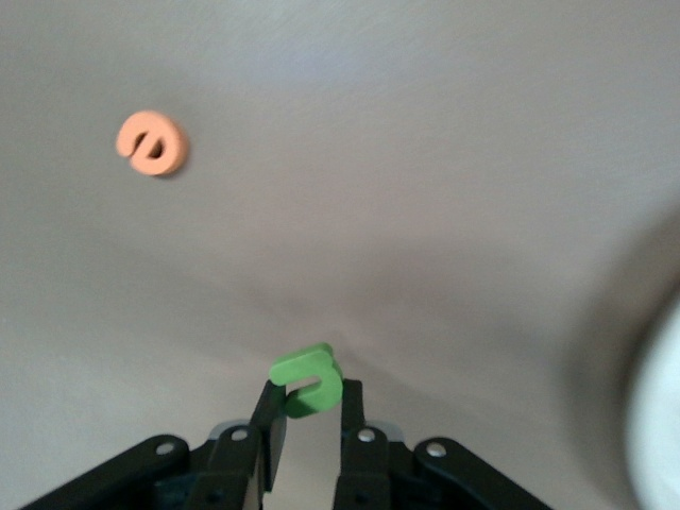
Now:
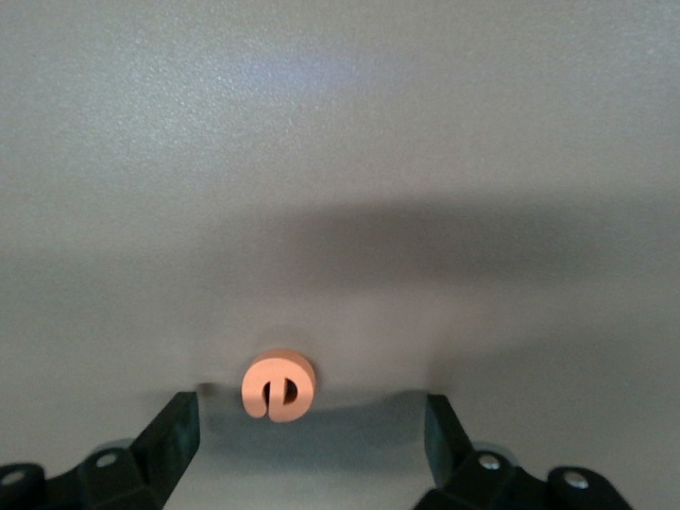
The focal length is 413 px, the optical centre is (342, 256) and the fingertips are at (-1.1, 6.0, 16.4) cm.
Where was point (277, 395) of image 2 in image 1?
[144, 146]
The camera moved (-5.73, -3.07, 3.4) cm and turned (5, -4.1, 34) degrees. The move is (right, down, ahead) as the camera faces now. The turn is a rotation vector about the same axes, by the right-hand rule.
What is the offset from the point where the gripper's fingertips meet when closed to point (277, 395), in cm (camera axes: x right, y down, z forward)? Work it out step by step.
Same point in image 1: (144, 146)
Lens distortion: small
Corrected for the turn = (144, 146) rotated by (-5, 4.1, -34) degrees = (163, 300)
Disparity in x = 163 - 277 = -114 px
Pixels from centre = 163 - 342 = -179 px
Depth = (focal length * move right - pixels from centre * move ahead) / disparity = (413 * (-5.73) - (-179) * 3.4) / (-114) = (-2366.49 - (-608.6)) / (-114) = -1757.89 / (-114) = 15.4 cm
Right of the camera = (x - centre x) * depth / focal length = (277 - 342) * 15.4 / 413 = -2.4 cm
Down from the camera = (y - centre y) * depth / focal length = (395 - 256) * 15.4 / 413 = 5.2 cm
From the fingertips = (right, down, depth) - fingertips = (-2.4, 5.2, 15.4) - (-1.1, 6.0, 16.4) = (-1.3, -0.8, -1.0) cm
Between the fingers? yes
